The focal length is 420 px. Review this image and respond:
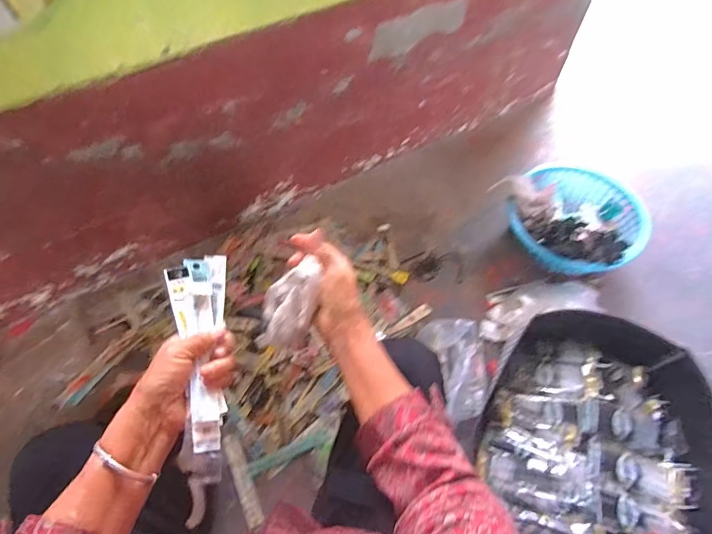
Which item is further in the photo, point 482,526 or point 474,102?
point 474,102

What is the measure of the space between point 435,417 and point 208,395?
8.51 inches

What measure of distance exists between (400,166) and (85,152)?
815mm

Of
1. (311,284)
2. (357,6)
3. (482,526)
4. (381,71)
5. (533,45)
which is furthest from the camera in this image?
(533,45)

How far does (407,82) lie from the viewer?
3.640 feet

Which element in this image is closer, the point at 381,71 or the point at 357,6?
the point at 357,6

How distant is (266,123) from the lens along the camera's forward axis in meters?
0.977

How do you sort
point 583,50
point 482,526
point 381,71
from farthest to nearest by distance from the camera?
point 583,50 > point 381,71 > point 482,526

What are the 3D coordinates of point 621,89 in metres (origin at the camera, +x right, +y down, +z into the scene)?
(1.104, -0.739, 1.732)

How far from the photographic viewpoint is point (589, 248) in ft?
3.159

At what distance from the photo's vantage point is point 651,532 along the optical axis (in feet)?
2.253

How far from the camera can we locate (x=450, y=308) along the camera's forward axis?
1.012 metres

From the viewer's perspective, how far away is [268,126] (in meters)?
0.985

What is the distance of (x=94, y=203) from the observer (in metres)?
0.903

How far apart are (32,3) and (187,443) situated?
0.696 m

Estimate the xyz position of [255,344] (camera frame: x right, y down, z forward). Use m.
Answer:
(-0.222, 0.172, 0.925)

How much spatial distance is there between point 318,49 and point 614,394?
93.0 cm

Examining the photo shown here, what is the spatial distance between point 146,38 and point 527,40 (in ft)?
3.424

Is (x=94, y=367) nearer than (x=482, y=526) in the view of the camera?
No

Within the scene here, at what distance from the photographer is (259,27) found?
814 millimetres

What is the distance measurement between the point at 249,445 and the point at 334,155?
760mm

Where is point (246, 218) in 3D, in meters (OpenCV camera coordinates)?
(-0.301, -0.134, 1.145)

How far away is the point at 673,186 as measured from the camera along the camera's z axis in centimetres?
119.8
